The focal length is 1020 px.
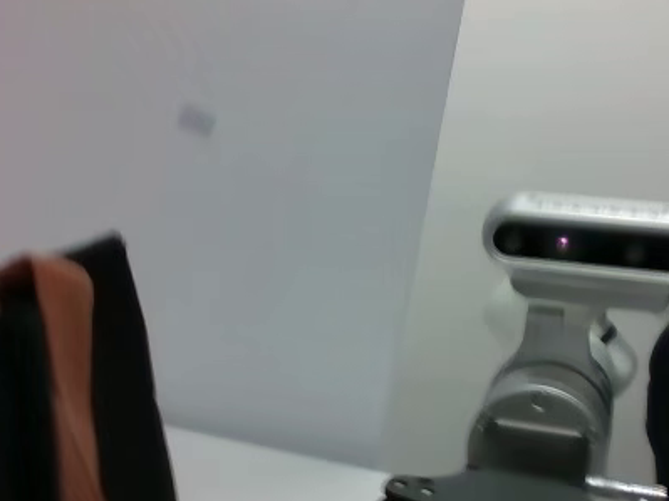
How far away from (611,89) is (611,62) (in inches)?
1.71

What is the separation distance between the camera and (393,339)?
0.854m

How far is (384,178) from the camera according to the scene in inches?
33.37

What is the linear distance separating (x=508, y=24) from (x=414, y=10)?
0.945 meters

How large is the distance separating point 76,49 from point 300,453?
38.8 cm

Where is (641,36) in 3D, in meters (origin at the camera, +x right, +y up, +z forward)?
(0.502, 0.351, 1.716)

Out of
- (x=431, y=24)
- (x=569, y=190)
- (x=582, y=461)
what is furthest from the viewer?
(x=569, y=190)

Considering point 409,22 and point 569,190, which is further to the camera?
point 569,190

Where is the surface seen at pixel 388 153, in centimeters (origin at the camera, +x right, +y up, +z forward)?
(4.4, 8.0, 84.6)

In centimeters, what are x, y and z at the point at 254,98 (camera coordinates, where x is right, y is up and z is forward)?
(-6.6, 12.6, 85.0)

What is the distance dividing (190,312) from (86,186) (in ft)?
0.452

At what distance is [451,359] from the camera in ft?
5.884

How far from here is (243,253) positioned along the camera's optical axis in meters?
0.858

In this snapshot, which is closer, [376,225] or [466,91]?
[376,225]

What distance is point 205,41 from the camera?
84.9 cm

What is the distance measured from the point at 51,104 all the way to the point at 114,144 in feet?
0.208

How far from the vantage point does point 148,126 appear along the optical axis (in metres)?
0.859

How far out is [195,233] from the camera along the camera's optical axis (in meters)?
0.859

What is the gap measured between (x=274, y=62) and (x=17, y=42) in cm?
21.7

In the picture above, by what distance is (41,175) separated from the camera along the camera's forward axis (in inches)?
34.18

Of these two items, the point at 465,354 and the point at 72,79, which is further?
the point at 465,354

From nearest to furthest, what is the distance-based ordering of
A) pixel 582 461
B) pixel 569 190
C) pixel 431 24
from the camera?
pixel 582 461
pixel 431 24
pixel 569 190

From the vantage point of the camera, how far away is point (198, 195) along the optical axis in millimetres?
858
